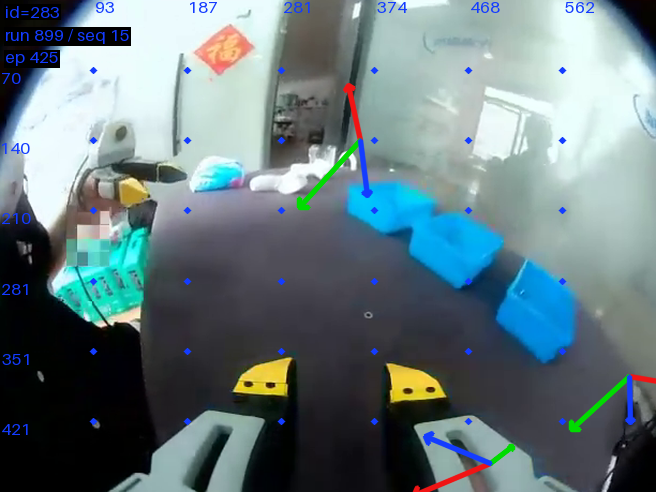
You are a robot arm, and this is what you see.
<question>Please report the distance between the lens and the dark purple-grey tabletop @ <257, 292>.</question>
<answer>The depth is 0.248 m.</answer>
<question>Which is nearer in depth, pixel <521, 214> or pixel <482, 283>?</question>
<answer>That's pixel <482, 283>.</answer>
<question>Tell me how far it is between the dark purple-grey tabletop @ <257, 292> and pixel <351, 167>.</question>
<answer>Around 0.692 m, point to point.</answer>
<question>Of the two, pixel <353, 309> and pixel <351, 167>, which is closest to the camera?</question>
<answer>Pixel <353, 309>.</answer>
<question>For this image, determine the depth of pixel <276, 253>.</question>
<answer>That's 0.314 m.</answer>
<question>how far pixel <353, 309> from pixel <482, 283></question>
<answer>I'd say 0.232 m.</answer>
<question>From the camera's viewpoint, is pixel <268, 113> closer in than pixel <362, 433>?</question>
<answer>nope</answer>
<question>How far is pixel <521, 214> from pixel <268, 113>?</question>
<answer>Just about 1.691 m.</answer>
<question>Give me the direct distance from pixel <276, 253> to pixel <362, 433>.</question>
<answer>About 0.248 m, straight-line.</answer>
